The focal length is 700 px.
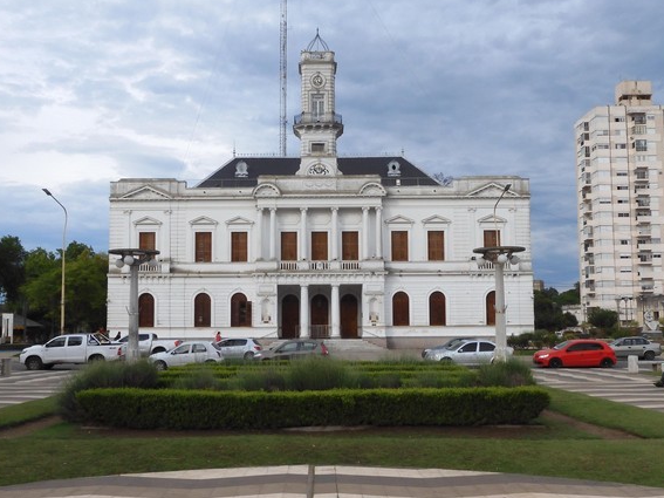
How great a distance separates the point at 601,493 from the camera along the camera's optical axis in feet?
26.2

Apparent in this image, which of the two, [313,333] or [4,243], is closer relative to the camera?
[313,333]

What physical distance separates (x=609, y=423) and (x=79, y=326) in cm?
6270

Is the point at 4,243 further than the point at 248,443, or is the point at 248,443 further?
the point at 4,243

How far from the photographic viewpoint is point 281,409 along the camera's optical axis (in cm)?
1270

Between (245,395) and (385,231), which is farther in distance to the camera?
(385,231)

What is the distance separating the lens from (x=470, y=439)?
11.1 meters

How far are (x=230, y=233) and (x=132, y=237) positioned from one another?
23.0 ft

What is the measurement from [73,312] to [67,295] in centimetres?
300

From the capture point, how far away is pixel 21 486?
822cm

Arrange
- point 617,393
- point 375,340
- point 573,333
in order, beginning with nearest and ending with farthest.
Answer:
point 617,393 < point 375,340 < point 573,333

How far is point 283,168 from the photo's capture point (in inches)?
2231

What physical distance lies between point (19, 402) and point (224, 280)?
107 ft

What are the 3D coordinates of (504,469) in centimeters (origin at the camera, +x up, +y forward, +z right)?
(-294, 926, 229)

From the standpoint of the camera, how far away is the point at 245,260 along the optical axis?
50.5 m

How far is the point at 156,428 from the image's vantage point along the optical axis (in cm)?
1287

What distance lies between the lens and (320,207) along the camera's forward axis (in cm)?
5018

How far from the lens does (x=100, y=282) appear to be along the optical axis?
6097 cm

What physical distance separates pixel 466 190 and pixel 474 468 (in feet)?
142

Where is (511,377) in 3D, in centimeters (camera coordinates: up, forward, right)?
(-270, 1463, 375)

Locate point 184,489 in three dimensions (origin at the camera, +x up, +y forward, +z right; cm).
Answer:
(-286, 817, -176)

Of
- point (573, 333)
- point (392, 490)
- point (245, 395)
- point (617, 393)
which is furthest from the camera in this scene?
point (573, 333)

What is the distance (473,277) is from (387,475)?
4234cm
